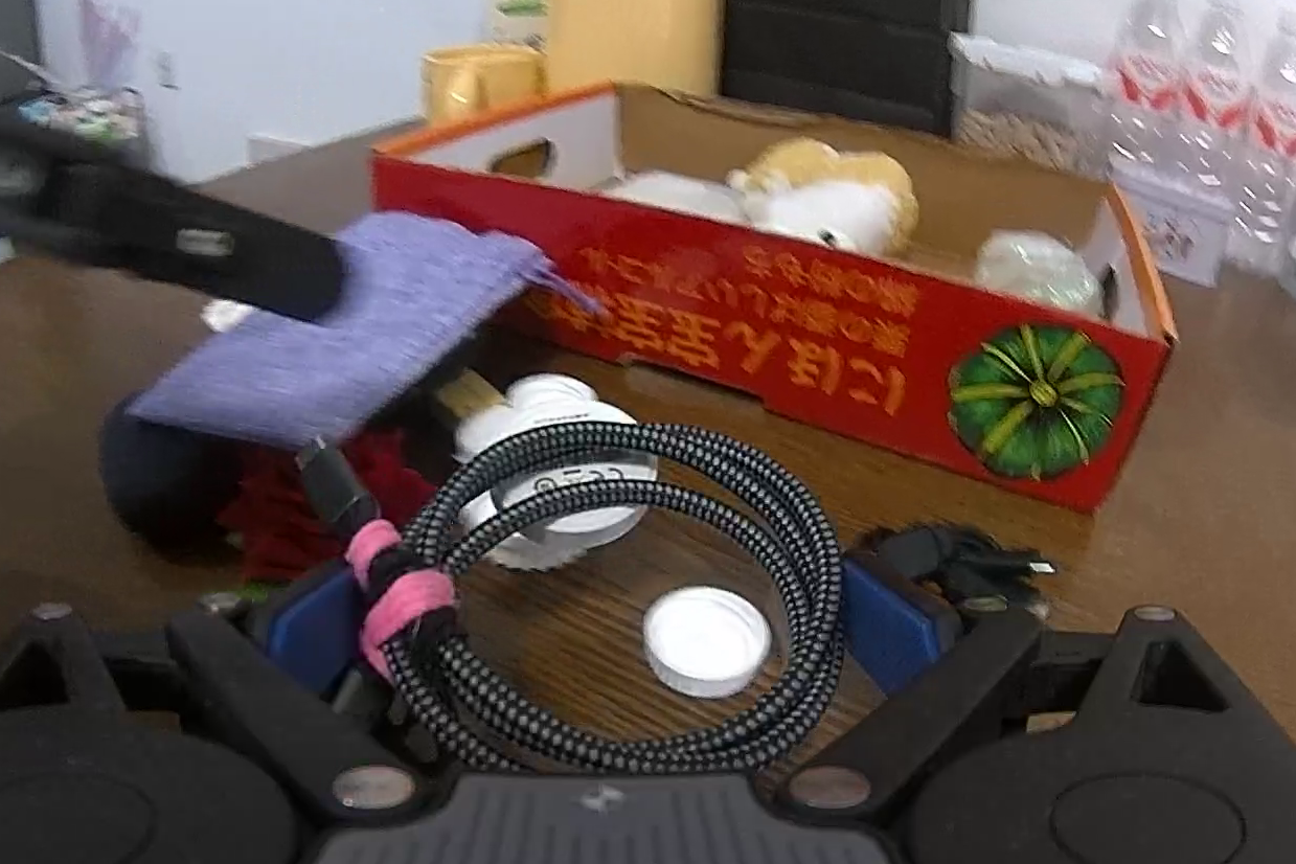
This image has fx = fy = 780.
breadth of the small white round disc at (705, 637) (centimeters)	3.1
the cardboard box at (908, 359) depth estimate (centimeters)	24.3
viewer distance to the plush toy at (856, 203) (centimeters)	36.2
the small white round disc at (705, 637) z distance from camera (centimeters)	18.2
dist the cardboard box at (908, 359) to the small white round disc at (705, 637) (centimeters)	11.9
